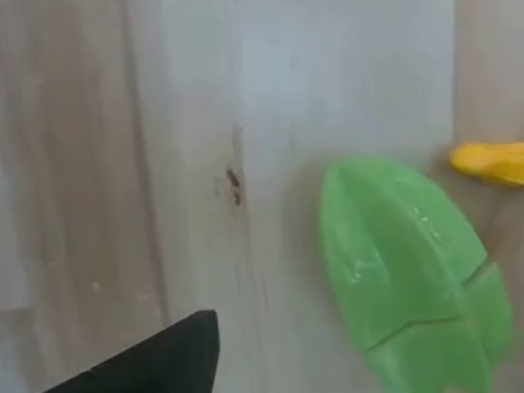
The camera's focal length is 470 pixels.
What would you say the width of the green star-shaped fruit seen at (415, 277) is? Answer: roughly 4.6 centimetres
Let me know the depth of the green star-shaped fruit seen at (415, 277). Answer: roughly 12.9 centimetres
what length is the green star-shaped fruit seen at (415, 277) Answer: roughly 7.0 centimetres
